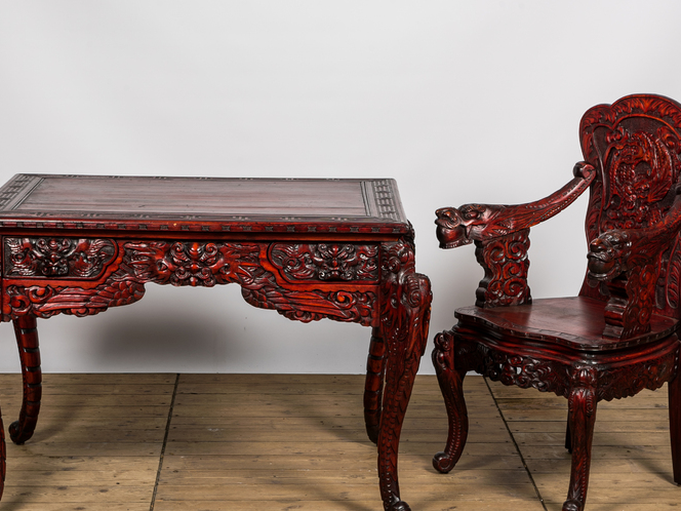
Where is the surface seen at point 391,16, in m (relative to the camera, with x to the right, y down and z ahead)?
(0.20, -0.93, 3.79)

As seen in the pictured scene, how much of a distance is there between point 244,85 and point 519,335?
165 centimetres

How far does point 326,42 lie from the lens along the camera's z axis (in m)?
3.81

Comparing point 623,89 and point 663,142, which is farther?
point 623,89

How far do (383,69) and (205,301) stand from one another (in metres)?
1.17

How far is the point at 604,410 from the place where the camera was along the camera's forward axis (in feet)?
11.9

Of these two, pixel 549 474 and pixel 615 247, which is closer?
pixel 615 247

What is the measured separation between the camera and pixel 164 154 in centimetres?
386

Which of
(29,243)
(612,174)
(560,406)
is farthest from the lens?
(560,406)

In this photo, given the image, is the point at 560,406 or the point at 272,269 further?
the point at 560,406

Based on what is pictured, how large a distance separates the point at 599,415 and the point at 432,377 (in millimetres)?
703

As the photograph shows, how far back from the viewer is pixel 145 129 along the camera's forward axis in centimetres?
384

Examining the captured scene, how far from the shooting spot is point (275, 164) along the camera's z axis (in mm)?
3890

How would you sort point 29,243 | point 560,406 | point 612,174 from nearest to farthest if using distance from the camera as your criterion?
point 29,243 → point 612,174 → point 560,406

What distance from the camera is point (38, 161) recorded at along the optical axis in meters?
3.84

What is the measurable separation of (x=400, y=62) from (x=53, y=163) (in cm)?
143

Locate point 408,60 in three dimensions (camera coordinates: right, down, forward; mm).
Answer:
(268, -769, 3829)

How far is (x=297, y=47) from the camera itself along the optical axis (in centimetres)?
381

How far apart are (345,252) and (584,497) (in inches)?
38.3

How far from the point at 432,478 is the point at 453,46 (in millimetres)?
1709

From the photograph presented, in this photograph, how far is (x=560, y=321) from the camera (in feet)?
9.38

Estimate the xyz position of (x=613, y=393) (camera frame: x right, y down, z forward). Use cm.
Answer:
(76, 38, 274)

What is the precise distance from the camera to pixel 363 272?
101 inches
